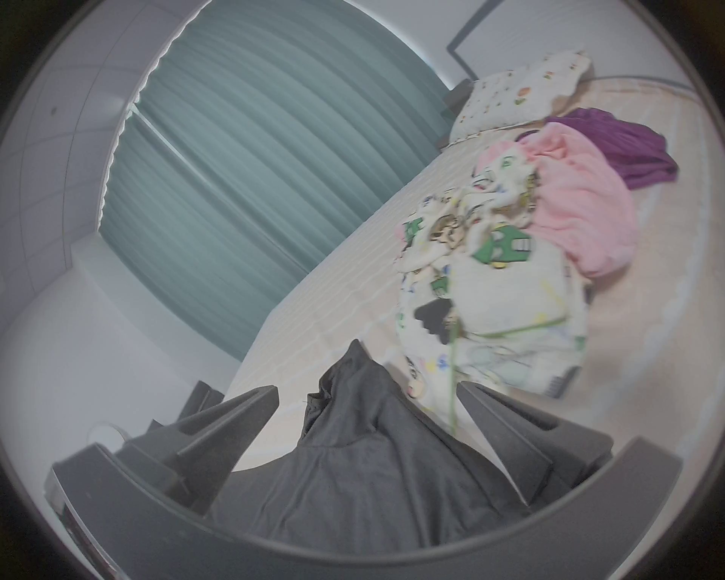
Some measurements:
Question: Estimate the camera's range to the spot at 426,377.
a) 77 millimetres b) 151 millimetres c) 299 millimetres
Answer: b

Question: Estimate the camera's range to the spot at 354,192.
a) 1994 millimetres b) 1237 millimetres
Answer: b

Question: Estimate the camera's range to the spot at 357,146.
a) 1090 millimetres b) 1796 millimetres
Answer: a

